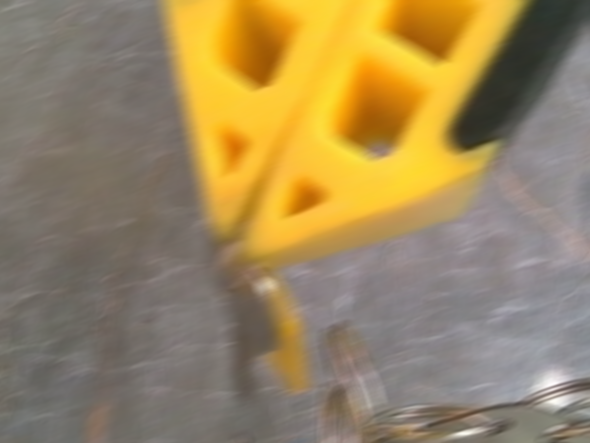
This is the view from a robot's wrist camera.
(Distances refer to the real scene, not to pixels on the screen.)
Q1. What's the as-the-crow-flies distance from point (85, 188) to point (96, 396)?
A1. approx 0.091 m

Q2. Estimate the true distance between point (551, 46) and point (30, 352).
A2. Somewhere around 0.212 m.

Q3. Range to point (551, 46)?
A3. About 0.069 m from the camera.

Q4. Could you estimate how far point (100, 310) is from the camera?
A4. Close to 0.236 m.

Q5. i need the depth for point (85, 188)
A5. About 0.265 m.

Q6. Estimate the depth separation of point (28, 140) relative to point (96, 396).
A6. Roughly 0.057 m.

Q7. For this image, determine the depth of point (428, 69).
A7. About 0.074 m.

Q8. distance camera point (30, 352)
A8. 0.226 m.

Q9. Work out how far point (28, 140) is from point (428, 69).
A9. I'd say 0.242 m.

